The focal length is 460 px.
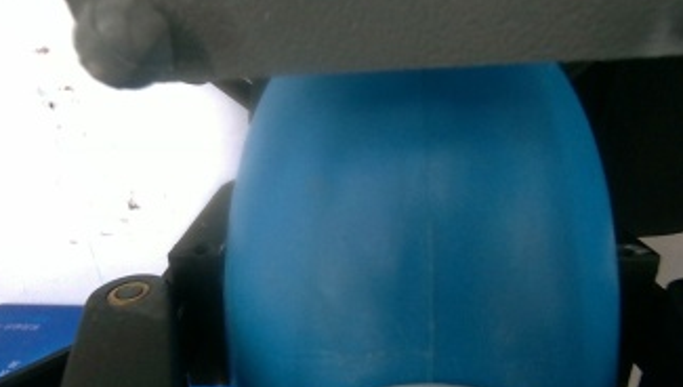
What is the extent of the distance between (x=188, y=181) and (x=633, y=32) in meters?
0.266

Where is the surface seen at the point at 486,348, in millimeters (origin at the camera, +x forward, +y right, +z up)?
(62, 20, -21)

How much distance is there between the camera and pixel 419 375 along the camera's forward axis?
0.203ft

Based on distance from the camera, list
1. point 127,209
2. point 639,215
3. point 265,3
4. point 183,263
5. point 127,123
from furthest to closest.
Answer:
point 639,215
point 127,209
point 127,123
point 183,263
point 265,3

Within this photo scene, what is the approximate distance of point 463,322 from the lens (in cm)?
6.2

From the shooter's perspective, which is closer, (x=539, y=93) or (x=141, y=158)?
(x=539, y=93)

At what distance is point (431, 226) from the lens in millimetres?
63

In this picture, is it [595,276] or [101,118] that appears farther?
[101,118]

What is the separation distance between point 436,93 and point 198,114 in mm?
224

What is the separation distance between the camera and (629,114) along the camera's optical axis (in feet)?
1.129

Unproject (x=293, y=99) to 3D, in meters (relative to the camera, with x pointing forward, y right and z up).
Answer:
(0.073, -0.008, 0.015)

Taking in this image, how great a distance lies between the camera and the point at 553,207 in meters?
0.064

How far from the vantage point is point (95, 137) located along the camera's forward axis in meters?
0.280

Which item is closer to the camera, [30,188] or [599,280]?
[599,280]

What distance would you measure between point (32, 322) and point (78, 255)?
0.181 feet

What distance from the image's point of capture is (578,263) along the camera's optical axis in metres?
0.064

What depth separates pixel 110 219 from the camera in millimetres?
301

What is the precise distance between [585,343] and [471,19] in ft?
0.157

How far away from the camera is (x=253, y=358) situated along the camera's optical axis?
6.9 centimetres

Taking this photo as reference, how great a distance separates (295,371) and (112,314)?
2.9cm

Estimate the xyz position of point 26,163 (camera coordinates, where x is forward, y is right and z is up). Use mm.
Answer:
(293, -202, 20)

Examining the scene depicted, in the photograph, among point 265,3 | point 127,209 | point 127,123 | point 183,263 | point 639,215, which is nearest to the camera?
point 265,3
